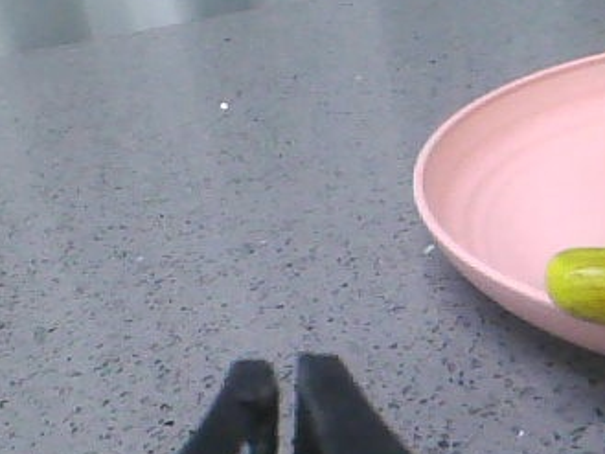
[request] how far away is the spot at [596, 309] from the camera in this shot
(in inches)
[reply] I'd say 8.0 inches.
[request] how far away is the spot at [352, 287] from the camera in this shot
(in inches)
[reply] I'd say 11.7 inches.
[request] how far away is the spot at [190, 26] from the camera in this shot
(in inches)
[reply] I'd say 26.0 inches.
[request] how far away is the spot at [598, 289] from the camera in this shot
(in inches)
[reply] I'd say 7.9 inches.
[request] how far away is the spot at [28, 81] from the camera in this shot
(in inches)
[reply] I'd say 23.3 inches.
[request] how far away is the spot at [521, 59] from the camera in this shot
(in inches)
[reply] I'd say 18.7 inches.
